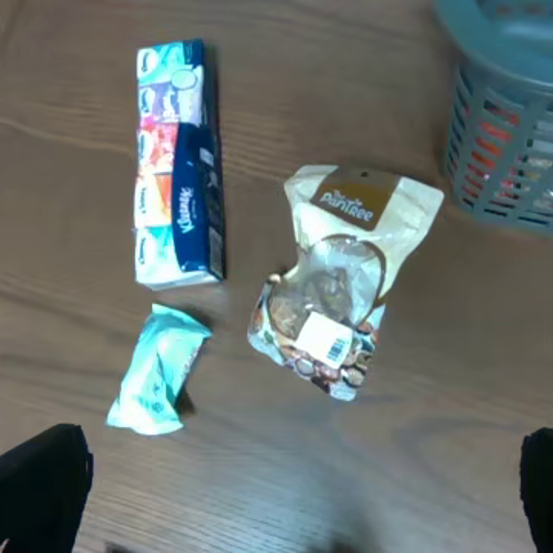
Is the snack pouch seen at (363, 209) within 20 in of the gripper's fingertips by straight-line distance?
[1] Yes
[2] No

[1] Yes

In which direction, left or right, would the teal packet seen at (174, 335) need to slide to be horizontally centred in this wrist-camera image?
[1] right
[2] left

[1] right

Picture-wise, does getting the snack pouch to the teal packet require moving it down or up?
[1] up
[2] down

[2] down

